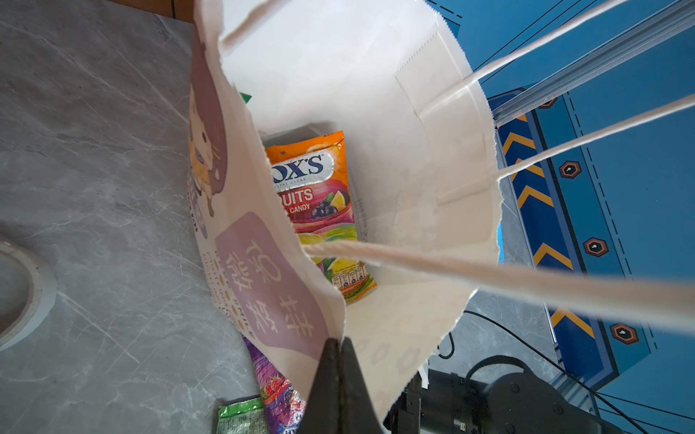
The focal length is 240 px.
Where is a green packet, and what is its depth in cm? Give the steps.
Location: (242, 416)
Edges: (218, 415), (264, 415)
Apparent size = 264 - 218 = 46 px
True size ~ 5.1 cm
Distance = focal length * true size / apparent size = 240 * 5.1 / 46 = 26.6 cm
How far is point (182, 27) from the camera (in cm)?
34.4
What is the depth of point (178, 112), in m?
0.318
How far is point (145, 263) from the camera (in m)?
0.270
